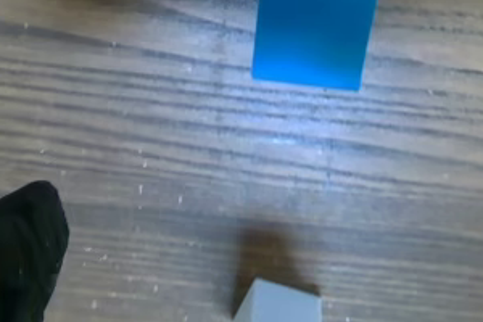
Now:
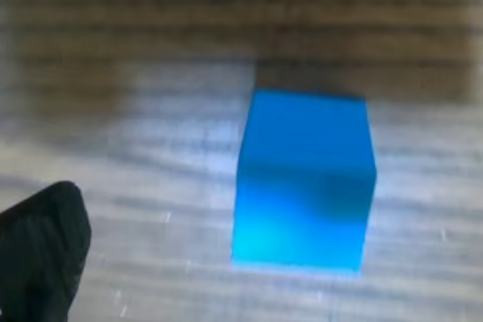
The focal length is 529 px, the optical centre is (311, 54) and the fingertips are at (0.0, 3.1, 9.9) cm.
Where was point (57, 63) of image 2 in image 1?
out of view
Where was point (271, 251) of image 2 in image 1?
[287, 66]
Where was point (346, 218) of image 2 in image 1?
[349, 38]
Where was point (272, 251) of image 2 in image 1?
[288, 66]
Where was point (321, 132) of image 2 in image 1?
out of view
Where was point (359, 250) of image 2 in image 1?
[358, 73]
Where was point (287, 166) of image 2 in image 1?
out of view
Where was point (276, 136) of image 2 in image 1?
out of view
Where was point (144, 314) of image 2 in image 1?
[163, 166]
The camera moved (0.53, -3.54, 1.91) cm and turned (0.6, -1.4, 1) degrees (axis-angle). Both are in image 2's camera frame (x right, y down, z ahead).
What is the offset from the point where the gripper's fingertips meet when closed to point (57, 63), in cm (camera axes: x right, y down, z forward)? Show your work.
Match in image 1: out of view, so can't triangulate
Depth by eye: about 11.9 cm
Right of the camera = (x - centre x) * depth / focal length = (57 - 311) * 11.9 / 529 = -5.7 cm
Down from the camera = (y - centre y) * depth / focal length = (63 - 54) * 11.9 / 529 = 0.2 cm
Offset = (right, down, depth) - fingertips = (-5.7, 0.2, 11.9) - (0.0, 3.1, 9.9) = (-5.7, -2.9, 2.0) cm
Between the fingers? no
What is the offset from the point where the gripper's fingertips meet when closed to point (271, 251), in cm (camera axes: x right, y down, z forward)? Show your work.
Match in image 1: (287, 66)
Lens distortion: small
Corrected for the turn = (287, 66) rotated by (-0.6, 1.4, -1) degrees = (300, 72)
Shift in y = 72 - 251 = -179 px
Pixels from centre = 72 - 54 = 18 px
Depth = (focal length * move down - pixels from centre * move ahead) / shift = (529 * (-3.54) - 18 * 1.91) / (-179) = (-1872.66 - 34.38) / (-179) = -1907.04 / (-179) = 10.7 cm
Right of the camera = (x - centre x) * depth / focal length = (271 - 311) * 10.7 / 529 = -0.8 cm
Down from the camera = (y - centre y) * depth / focal length = (251 - 54) * 10.7 / 529 = 4.0 cm
Offset = (right, down, depth) - fingertips = (-0.8, 4.0, 10.7) - (0.0, 3.1, 9.9) = (-0.8, 0.9, 0.8) cm
Between the fingers? maybe
